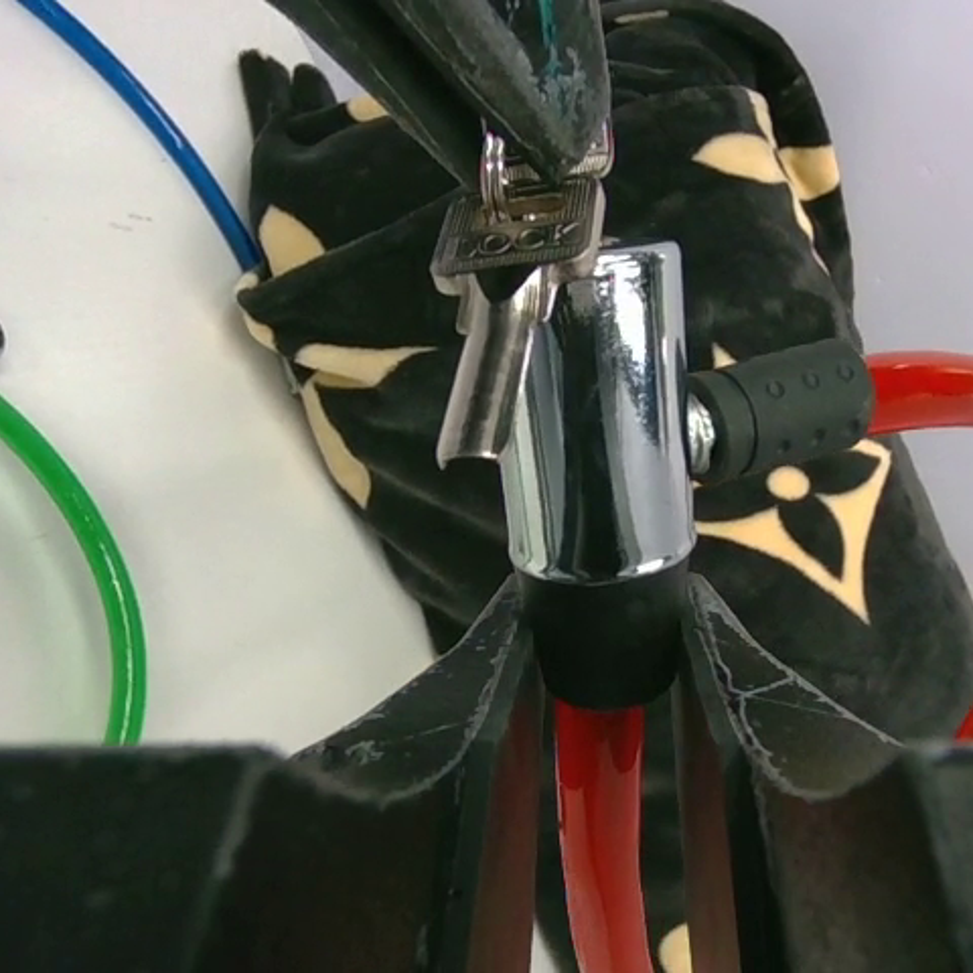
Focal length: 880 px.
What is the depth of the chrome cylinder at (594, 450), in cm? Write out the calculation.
Actual span ~ 3.9 cm
Edge pixels: (585, 277), (601, 583)
Span in pixels = sqrt((601 - 585)**2 + (583 - 277)**2) = 306 px
Distance = focal length * actual span / span in pixels = 880 * 3.9 / 306 = 11.2 cm
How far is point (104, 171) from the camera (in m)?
0.454
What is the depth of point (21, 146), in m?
0.418
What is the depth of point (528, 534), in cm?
11.5
